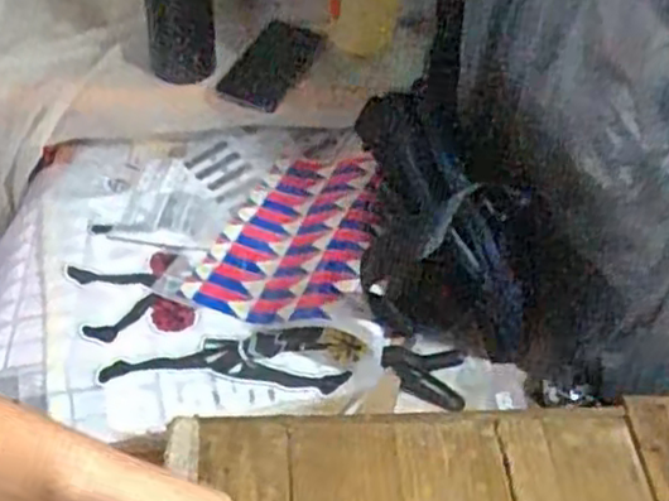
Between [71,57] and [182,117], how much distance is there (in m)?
0.16

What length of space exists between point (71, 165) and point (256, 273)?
327 millimetres

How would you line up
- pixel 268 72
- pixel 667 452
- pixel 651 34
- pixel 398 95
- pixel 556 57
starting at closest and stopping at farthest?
pixel 651 34
pixel 667 452
pixel 556 57
pixel 398 95
pixel 268 72

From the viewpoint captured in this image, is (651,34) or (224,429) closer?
(651,34)

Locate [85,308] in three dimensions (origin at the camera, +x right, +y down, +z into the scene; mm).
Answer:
(-276, 64, 948)

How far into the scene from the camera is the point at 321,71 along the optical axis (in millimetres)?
1142

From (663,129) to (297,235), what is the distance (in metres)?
0.45

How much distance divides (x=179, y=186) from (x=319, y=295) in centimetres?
30.7

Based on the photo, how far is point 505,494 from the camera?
28.75 inches

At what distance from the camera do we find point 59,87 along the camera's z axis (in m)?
1.05

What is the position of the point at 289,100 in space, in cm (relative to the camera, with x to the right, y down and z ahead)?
(-5.8, -19.4, 110.6)

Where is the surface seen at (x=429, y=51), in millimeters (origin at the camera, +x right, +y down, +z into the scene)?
(119, -249, 1068)

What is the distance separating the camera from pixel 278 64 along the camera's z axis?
1.17 m

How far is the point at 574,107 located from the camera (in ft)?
2.82

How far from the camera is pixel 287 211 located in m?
1.07

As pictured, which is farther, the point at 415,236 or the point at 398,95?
the point at 398,95

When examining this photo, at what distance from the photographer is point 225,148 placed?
115.3 centimetres

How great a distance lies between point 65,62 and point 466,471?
712mm

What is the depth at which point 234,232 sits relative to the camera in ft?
3.45

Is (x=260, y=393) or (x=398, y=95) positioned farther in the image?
(x=398, y=95)

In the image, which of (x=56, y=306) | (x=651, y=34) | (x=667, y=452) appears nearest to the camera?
(x=651, y=34)

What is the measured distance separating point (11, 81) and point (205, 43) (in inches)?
9.49

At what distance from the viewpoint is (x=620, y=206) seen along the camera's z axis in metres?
0.77
